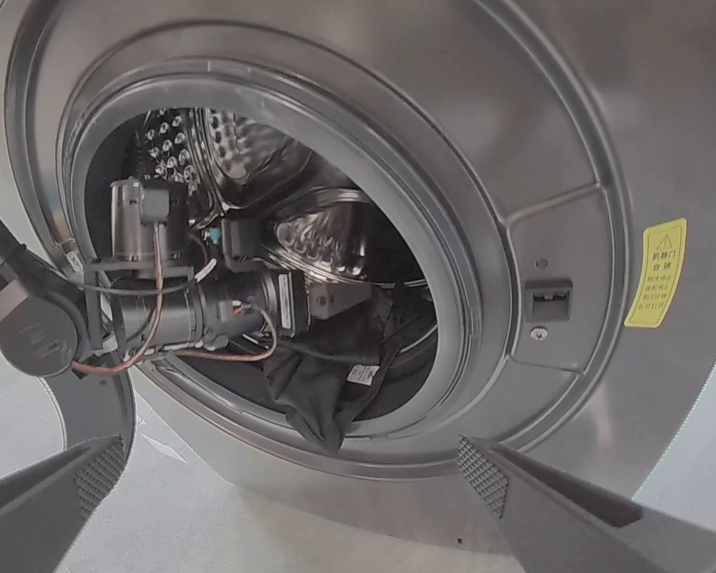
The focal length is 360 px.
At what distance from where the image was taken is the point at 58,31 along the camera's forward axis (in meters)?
0.128

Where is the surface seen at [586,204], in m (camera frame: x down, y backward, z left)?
(-0.030, -0.132, -0.091)

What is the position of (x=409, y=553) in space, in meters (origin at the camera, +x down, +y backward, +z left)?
(0.388, -0.473, -0.091)

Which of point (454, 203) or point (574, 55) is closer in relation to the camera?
point (574, 55)

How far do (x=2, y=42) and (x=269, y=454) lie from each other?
46.5 centimetres

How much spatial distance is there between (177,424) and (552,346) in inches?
19.55

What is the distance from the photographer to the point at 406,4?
0.102 m

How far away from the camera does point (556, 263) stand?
15.6cm

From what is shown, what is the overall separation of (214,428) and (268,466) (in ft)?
0.293

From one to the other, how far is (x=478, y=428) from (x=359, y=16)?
256mm

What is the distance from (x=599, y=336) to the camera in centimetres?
16.8

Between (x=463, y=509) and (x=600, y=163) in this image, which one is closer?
(x=600, y=163)

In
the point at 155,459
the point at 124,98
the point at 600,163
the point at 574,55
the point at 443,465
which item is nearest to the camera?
the point at 574,55

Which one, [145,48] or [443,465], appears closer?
[145,48]

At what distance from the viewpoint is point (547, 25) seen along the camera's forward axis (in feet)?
0.308

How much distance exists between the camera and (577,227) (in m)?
0.140

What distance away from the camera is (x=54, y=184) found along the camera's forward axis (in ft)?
0.726

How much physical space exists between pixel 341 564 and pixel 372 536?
6.3cm

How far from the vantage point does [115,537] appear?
0.551m

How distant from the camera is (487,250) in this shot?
16.4 centimetres

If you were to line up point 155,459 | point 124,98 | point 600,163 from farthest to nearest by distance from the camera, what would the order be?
1. point 155,459
2. point 124,98
3. point 600,163

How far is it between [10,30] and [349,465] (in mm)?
457

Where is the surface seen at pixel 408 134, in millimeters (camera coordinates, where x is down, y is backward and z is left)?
(-60, -139, -22)
